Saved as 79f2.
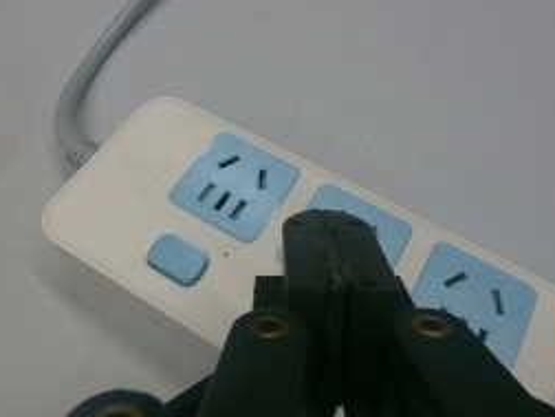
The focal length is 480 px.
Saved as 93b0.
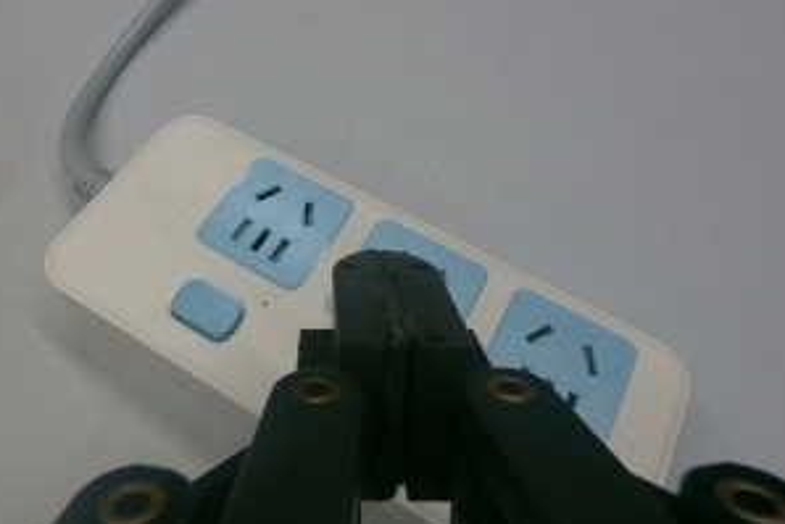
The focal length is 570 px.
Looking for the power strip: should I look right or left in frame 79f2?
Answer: left
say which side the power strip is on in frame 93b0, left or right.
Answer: left
